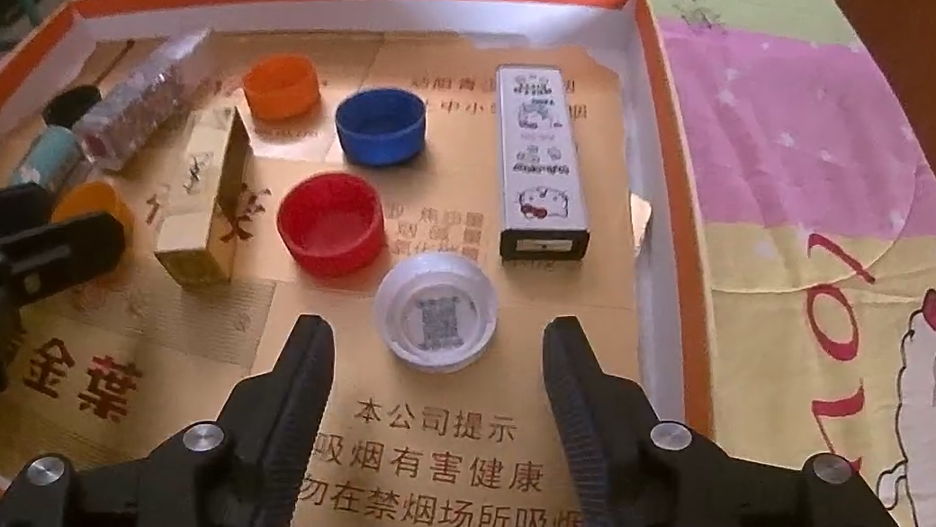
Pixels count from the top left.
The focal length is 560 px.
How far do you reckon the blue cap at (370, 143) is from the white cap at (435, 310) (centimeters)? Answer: approximately 6.1 centimeters
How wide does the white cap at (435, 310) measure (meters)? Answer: approximately 0.030 meters
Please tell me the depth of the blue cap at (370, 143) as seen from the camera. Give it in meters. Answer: approximately 0.174 meters
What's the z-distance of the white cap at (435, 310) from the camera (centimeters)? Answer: approximately 13.9 centimeters
